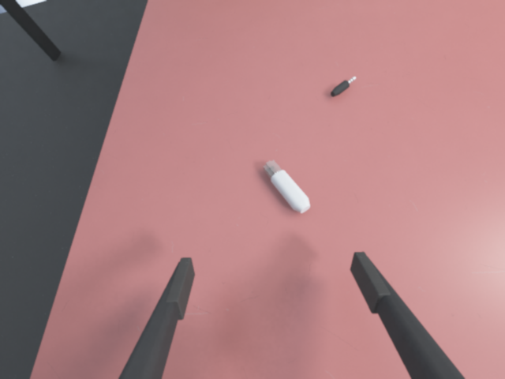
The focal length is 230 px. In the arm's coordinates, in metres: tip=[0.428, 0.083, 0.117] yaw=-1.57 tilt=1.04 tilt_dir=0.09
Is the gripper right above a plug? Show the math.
Plug: pixel (286, 187)
Spot straight below the gripper: (276, 273)
Offset right in the picture ≈ 0.014 m
Offset up in the picture ≈ 0.066 m
Picture right, in the arm's axes = (cos(yaw), sin(yaw)) = (cos(-1.57), sin(-1.57)) = (0.001, -1.000)
Picture up, in the arm's axes = (-sin(yaw), cos(yaw)) = (1.000, 0.001)
Move = offset right · picture right + offset up · picture up = 0.014 · (0.001, -1.000) + 0.066 · (1.000, 0.001) = (0.066, -0.014) m
Goal = tip + move = (0.428, 0.083) + (0.066, -0.014) = (0.494, 0.069) m
Length of the move = √(0.066² + (-0.014)²) = 0.067 m
Lined up (within 0.02 m)? 0.067 ≥ 0.02, so no
